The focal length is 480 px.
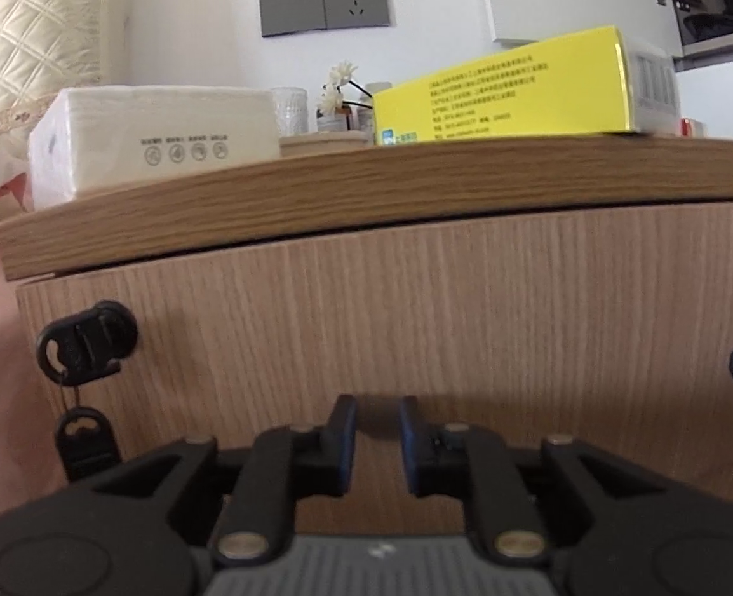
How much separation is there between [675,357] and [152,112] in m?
0.282

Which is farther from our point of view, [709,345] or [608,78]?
[709,345]

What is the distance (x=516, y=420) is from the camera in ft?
0.605

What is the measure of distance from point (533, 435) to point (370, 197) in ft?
0.394

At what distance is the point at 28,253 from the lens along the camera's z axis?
0.153m

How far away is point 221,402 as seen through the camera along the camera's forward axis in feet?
0.587

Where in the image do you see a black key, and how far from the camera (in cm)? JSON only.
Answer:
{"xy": [88, 347], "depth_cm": 15.2}

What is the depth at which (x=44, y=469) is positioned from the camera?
22.9 cm

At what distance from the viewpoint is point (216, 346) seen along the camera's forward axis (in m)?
0.173

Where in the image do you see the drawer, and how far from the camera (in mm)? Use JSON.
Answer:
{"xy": [423, 307], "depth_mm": 171}

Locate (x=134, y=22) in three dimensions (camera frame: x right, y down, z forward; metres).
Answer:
(-0.331, -0.384, 0.518)

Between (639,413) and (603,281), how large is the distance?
0.070 m

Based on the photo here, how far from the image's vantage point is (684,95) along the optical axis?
59.1cm

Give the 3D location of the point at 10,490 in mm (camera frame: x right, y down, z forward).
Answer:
(-199, 106, 188)

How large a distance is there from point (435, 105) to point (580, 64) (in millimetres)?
87

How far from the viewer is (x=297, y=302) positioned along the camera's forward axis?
169 millimetres

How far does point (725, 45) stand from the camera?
0.478m

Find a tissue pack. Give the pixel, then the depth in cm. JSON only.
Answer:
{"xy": [152, 145], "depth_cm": 21.3}

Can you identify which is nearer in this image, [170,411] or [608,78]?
[608,78]

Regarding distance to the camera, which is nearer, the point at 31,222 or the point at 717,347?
the point at 31,222
